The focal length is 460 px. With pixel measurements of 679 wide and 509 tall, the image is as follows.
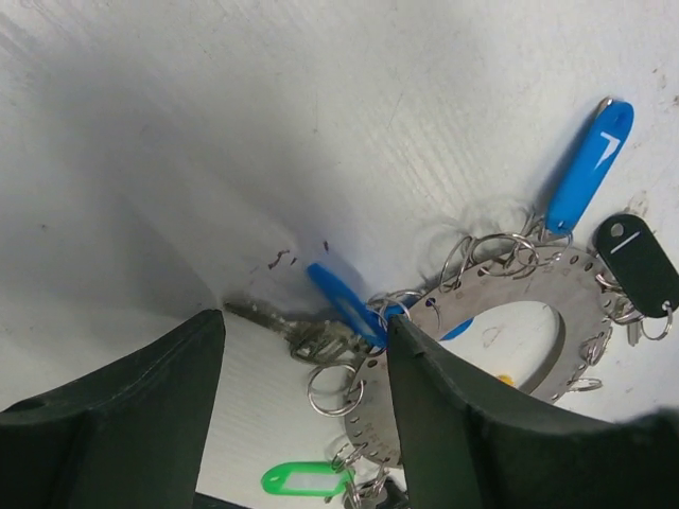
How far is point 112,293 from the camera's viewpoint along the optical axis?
0.133 metres

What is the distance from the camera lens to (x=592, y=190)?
16.8 centimetres

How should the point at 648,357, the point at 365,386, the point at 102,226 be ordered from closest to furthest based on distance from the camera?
the point at 102,226
the point at 365,386
the point at 648,357

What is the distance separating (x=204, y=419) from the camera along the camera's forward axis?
0.391ft

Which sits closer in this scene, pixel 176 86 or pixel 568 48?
pixel 176 86

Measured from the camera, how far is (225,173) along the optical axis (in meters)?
0.124

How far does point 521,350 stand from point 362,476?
0.107m

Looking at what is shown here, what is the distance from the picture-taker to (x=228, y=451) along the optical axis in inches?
7.69

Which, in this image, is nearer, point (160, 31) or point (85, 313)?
point (160, 31)

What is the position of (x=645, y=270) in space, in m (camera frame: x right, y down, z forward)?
(0.127, 0.007, 0.195)

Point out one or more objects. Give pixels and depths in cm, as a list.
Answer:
- green tag (303, 480): 22.5 cm
- blue-headed key (344, 308): 16.4 cm
- table (83, 159): 10.9 cm
- black tag (637, 264): 19.5 cm

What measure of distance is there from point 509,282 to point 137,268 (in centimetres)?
13.9

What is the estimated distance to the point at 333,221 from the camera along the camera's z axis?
14.6cm

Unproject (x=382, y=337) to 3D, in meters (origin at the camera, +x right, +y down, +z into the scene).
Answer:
(0.016, 0.031, 0.174)

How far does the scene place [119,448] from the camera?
69mm

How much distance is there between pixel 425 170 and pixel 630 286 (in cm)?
11.4

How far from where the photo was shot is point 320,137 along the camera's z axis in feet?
0.420

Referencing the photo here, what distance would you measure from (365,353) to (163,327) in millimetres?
78
